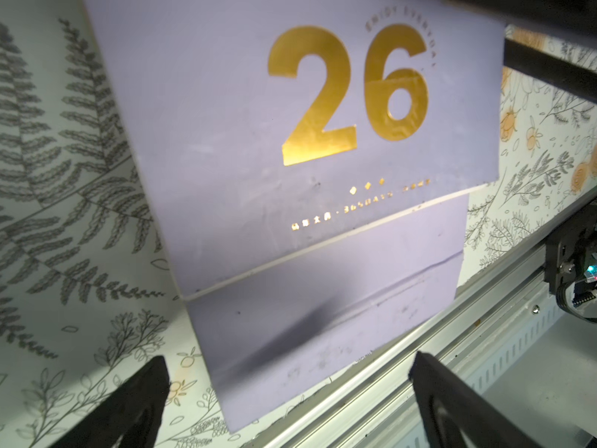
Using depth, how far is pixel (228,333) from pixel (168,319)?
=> 4cm
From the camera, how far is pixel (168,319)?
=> 11cm
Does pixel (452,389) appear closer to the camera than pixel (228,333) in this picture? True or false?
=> true
